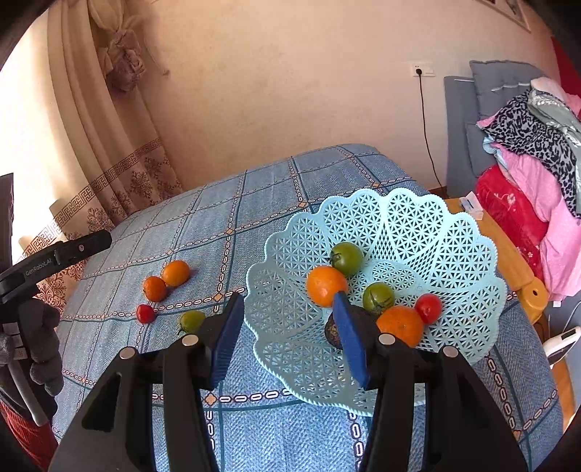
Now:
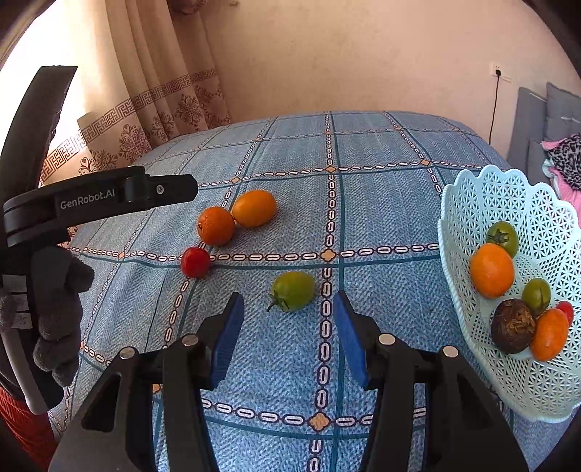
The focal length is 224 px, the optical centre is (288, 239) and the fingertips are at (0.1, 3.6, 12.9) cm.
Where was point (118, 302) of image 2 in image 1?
[104, 347]
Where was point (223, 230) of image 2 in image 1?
[158, 290]
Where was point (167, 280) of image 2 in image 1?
[132, 328]
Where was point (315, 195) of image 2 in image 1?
[215, 256]
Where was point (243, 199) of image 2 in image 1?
[167, 268]
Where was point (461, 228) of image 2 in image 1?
[301, 259]
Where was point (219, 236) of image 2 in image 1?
[156, 295]
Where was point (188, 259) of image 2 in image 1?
[140, 312]
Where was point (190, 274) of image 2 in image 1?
[143, 321]
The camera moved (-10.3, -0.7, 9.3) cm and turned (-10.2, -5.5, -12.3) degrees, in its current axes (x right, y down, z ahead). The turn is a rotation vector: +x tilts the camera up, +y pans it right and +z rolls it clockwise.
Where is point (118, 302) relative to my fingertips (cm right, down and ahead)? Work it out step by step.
Match in image 1: (104, 347)
Lens distortion: too large to triangulate
Estimated depth ~ 17.6 cm
Right of the camera ~ -17.6 cm
Down from the camera ~ 6.5 cm
Offset = (right, down, depth) - fingertips = (-17.6, 6.5, 17.6) - (0.1, 3.6, 12.9) = (-17.7, 2.9, 4.7) cm
Between the fingers? no
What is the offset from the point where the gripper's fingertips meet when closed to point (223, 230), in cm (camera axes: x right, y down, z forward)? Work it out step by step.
Match in image 1: (158, 290)
Lens distortion: too large to triangulate
Estimated depth ~ 19.7 cm
Right of the camera ~ -5.9 cm
Down from the camera ~ -0.9 cm
Offset = (right, down, depth) - fingertips = (-5.9, -0.9, 19.7) - (0.1, 3.6, 12.9) = (-6.0, -4.5, 6.8) cm
Between the fingers? no
